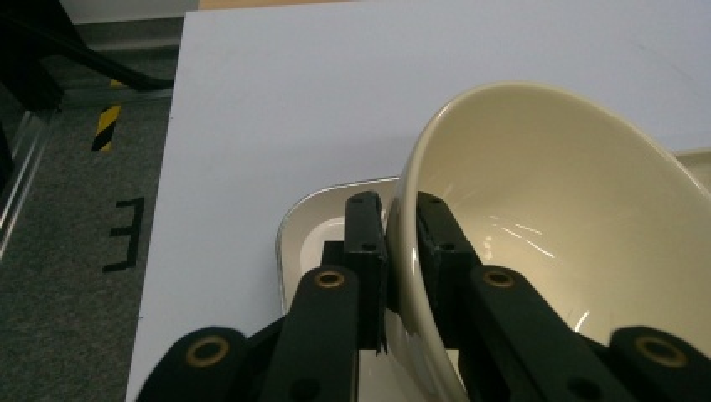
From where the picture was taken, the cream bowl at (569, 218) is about 13.8 cm away.
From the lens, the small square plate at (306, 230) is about 17.7 cm away.
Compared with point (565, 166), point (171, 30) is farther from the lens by 114.9 cm.
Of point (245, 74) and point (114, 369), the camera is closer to point (245, 74).
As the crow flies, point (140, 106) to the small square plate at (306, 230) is 119.1 cm.
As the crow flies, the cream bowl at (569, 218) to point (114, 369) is 87.5 cm.
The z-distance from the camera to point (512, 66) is 26.6 cm.
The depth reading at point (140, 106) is 112.6 cm.
